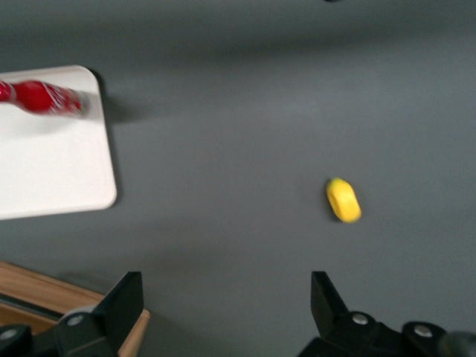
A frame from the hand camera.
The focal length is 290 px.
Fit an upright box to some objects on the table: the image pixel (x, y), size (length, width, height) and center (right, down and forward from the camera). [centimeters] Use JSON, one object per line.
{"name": "yellow toy", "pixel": [342, 198], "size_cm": [8.2, 4.5, 5.0], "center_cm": [19.2, 3.9, 53.4]}

